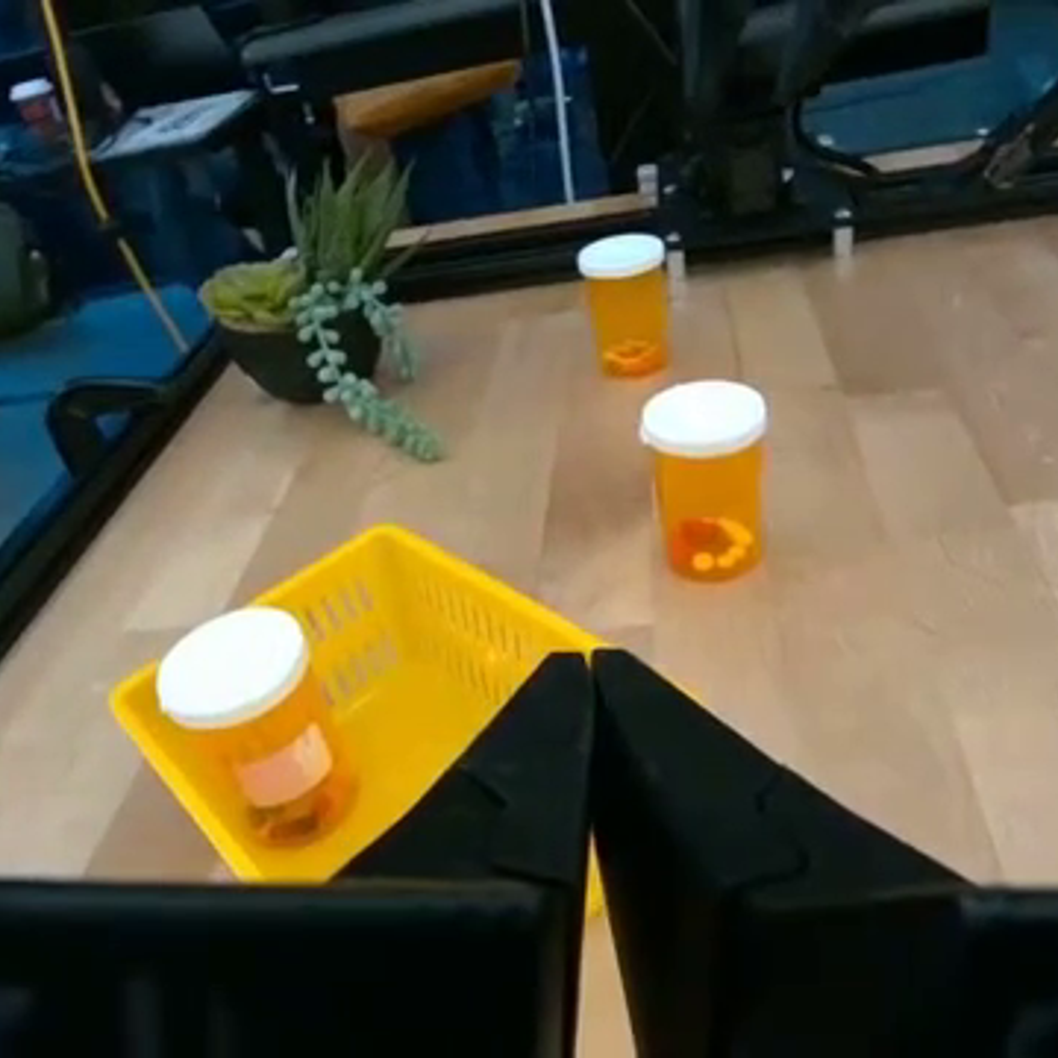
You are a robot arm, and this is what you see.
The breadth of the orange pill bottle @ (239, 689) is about 0.038 m.
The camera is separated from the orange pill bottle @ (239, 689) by 0.272 m.
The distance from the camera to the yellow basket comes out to 0.352 m.
